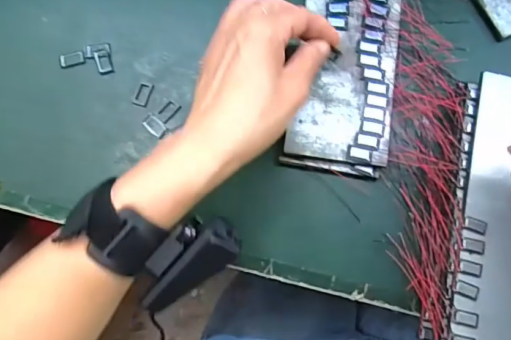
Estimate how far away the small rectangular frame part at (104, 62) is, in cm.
35.0
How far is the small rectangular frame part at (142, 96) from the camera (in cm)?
34.4
